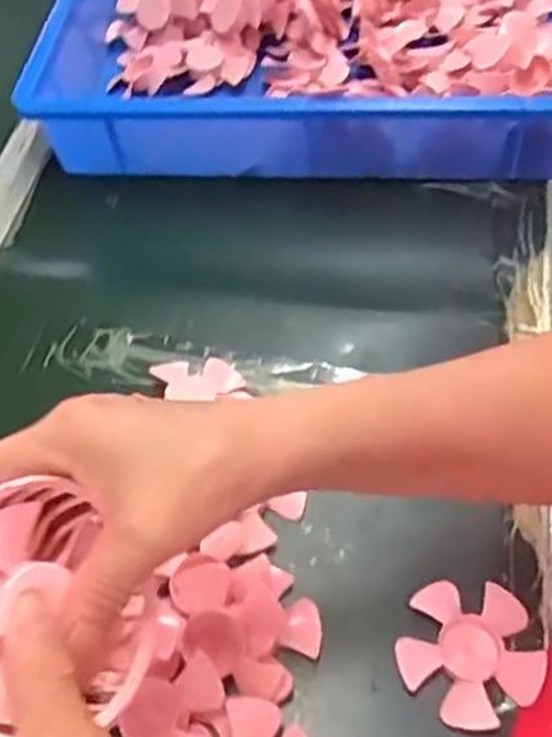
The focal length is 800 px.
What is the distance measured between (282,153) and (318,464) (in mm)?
336

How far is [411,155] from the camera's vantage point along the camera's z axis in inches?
22.60

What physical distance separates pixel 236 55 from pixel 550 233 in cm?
29.8

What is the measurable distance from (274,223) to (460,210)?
5.42 inches

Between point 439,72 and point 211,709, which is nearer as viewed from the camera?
point 211,709

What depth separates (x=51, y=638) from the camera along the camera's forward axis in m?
0.27

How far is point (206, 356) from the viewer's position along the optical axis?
52.2 cm

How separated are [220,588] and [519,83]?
413mm

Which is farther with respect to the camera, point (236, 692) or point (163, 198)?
point (163, 198)

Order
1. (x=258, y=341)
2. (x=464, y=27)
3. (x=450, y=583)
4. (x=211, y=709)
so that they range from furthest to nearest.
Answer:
(x=464, y=27), (x=258, y=341), (x=450, y=583), (x=211, y=709)

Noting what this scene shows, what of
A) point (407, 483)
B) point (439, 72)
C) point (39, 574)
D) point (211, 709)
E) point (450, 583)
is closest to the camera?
point (39, 574)

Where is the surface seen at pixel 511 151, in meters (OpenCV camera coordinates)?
(0.167, -0.154, 0.564)

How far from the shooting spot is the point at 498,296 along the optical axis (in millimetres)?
538

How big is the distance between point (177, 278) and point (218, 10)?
253 mm

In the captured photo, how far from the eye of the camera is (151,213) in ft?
1.97

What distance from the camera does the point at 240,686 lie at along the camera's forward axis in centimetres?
39.4

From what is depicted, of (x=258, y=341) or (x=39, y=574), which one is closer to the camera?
(x=39, y=574)

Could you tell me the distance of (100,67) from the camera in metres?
0.68

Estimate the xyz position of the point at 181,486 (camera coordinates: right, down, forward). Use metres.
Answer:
(-0.033, 0.041, 0.280)

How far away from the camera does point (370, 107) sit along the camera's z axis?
21.06 inches

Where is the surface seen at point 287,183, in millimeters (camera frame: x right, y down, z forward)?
(9, -142, 612)

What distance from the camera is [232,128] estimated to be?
56.4cm

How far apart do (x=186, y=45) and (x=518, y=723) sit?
551mm
